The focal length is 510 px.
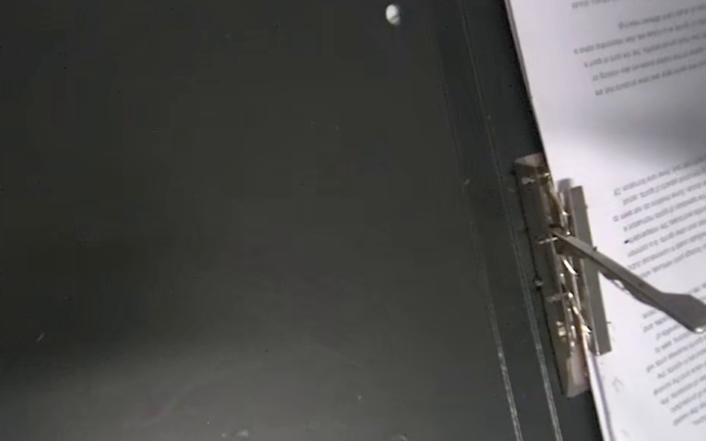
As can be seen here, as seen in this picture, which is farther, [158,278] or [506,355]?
[506,355]

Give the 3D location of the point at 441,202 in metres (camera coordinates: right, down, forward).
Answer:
(0.033, -0.006, 0.220)

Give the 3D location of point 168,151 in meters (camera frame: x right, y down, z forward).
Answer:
(-0.064, -0.022, 0.167)

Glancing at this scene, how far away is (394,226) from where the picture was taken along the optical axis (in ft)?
0.683

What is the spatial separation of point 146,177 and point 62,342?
0.188ft

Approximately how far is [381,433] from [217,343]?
7.3 cm

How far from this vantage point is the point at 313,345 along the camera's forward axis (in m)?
0.187

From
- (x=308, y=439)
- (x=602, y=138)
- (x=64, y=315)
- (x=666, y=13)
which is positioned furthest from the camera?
(x=666, y=13)

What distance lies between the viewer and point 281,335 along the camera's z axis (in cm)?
18.2

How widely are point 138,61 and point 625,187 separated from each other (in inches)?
8.79

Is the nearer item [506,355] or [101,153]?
[101,153]

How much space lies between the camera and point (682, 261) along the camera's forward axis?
28.3cm

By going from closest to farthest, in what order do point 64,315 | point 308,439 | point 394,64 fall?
1. point 64,315
2. point 308,439
3. point 394,64

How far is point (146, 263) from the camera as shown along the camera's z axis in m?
0.160

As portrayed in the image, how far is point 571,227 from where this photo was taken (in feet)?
0.805

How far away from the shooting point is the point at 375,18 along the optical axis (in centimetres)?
21.2

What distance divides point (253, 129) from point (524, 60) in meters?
0.128

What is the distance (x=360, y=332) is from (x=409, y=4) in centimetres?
12.6

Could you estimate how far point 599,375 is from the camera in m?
0.248

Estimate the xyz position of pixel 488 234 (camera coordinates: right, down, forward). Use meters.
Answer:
(0.054, 0.006, 0.230)

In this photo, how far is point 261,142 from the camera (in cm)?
18.4

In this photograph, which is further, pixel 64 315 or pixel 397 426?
pixel 397 426

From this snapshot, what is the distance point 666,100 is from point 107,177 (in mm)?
267
